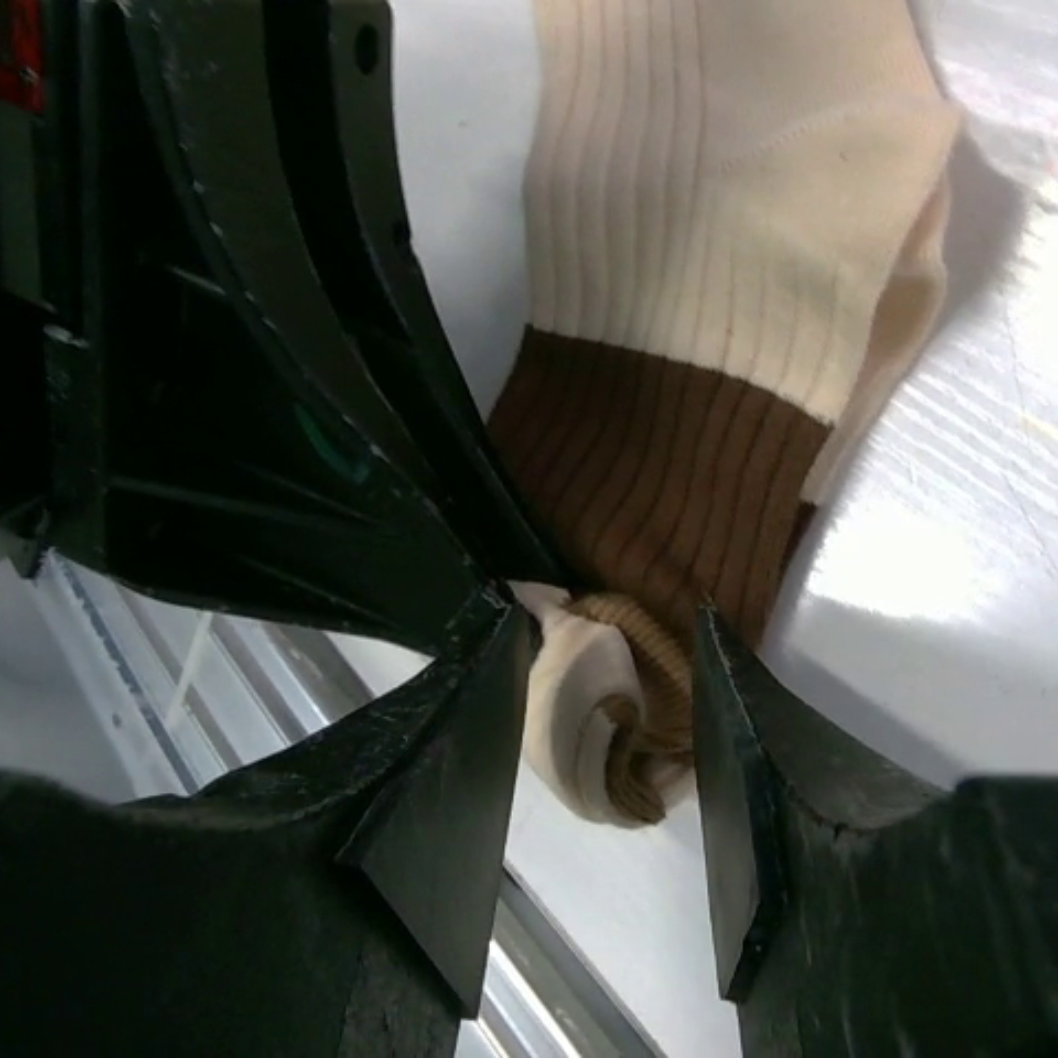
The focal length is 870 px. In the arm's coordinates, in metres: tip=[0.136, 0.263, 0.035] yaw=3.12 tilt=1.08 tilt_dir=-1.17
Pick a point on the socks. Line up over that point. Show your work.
Socks: at (708, 199)
Going straight down, the gripper lands at: (668, 626)
Offset right in the image ~ 0.011 m
Offset up in the image ~ 0.079 m
Image right, in the arm's axes = (cos(yaw), sin(yaw)) = (cos(3.12), sin(3.12)) = (-1.000, 0.022)
Image up, in the arm's axes = (-sin(yaw), cos(yaw)) = (-0.022, -1.000)
Move = offset right * image right + offset up * image up = 0.011 * (-1.000, 0.022) + 0.079 * (-0.022, -1.000) = (-0.013, -0.079) m
Target = tip + move = (0.136, 0.263) + (-0.013, -0.079) = (0.123, 0.184) m
Distance to move = sqrt((-0.013)**2 + (-0.079)**2) = 0.080 m
Lined up before the move (within 0.02 m)? 0.080 >= 0.02, so no
